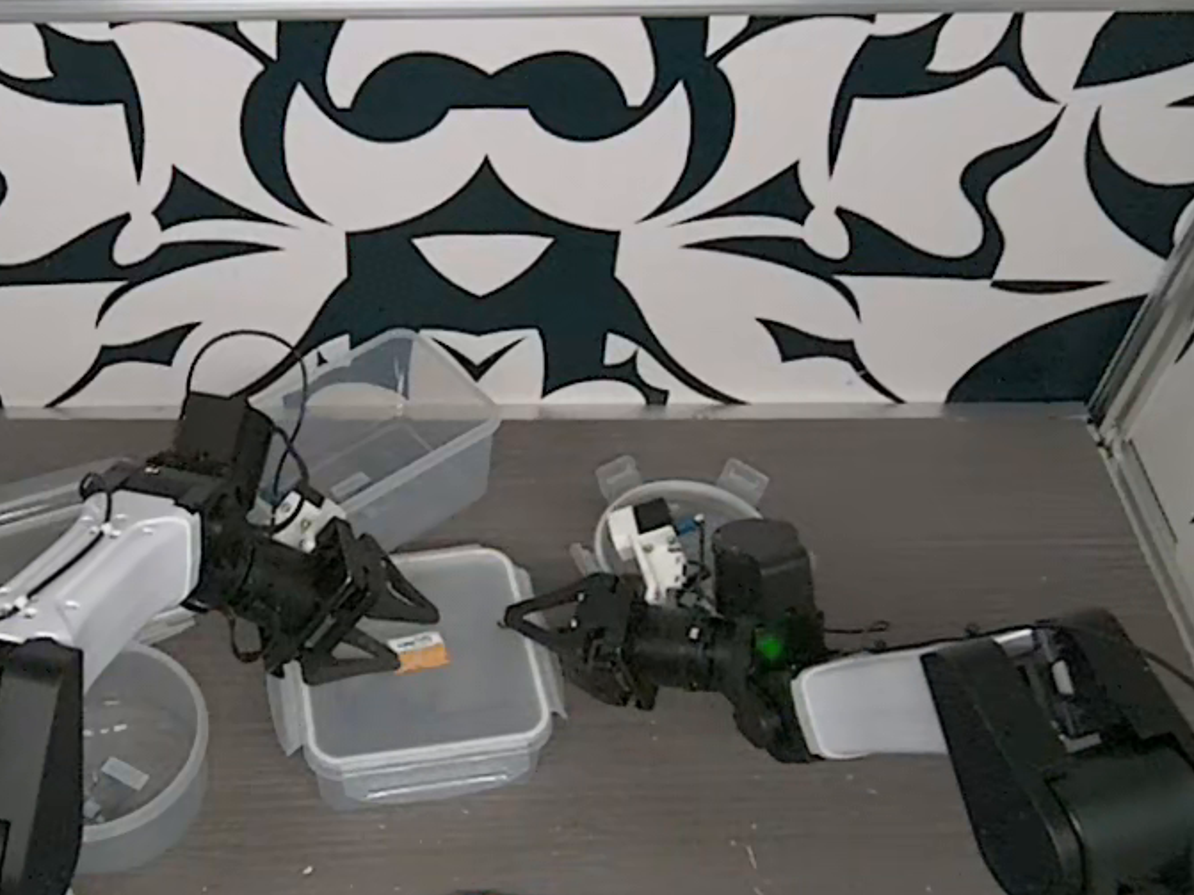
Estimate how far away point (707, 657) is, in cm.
92.1
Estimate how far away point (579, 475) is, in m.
1.17
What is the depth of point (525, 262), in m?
1.15
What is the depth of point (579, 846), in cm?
96.6
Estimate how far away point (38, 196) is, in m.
1.10
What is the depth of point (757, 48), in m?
1.00
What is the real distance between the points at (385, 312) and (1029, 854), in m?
0.72
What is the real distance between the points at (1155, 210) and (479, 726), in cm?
71.6
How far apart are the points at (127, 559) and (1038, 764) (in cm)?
44.1
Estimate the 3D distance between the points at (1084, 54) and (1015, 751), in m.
0.66
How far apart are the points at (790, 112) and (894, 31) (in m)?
0.09
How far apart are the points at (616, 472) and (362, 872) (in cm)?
42.4
